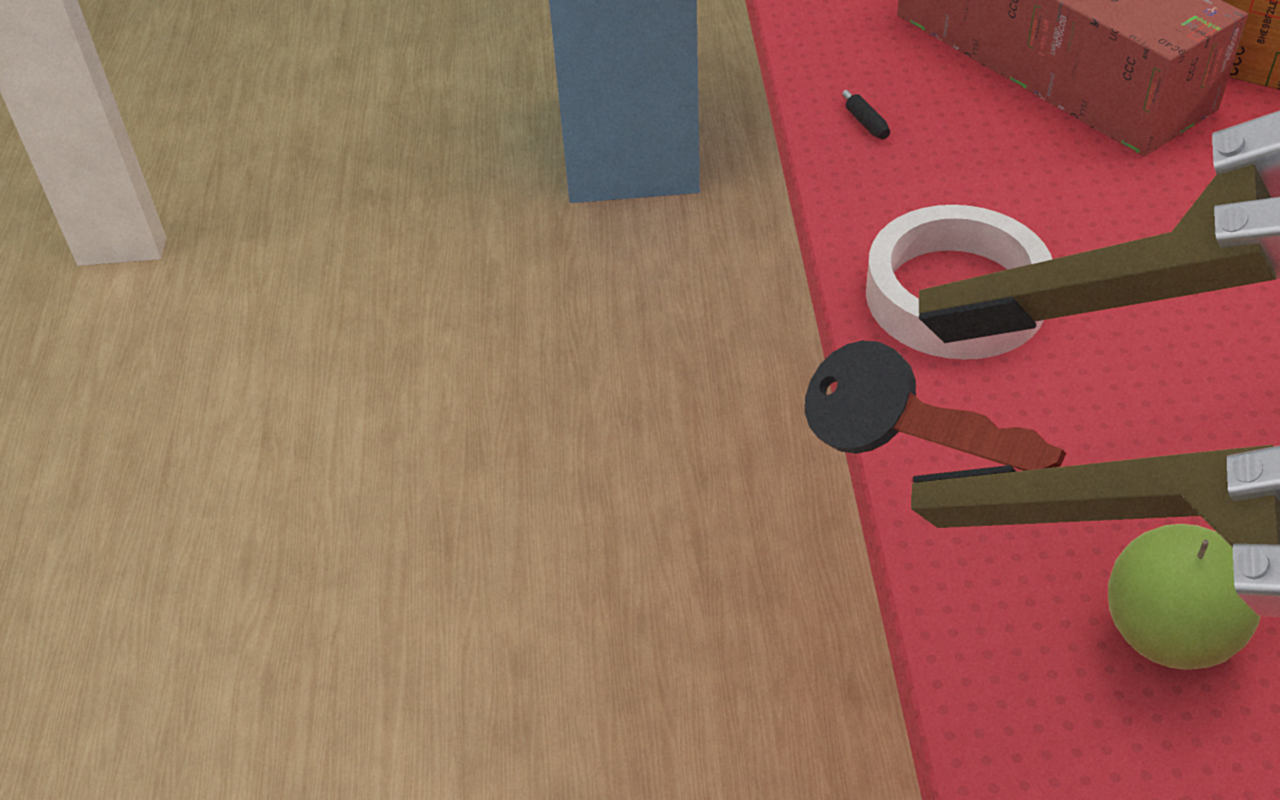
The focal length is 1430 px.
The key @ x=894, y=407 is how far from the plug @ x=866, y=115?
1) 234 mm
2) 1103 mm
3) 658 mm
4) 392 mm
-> 3
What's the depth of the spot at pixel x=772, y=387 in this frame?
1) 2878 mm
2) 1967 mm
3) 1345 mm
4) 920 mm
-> 2
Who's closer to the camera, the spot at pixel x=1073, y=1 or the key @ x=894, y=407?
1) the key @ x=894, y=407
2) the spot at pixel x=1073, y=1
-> 1
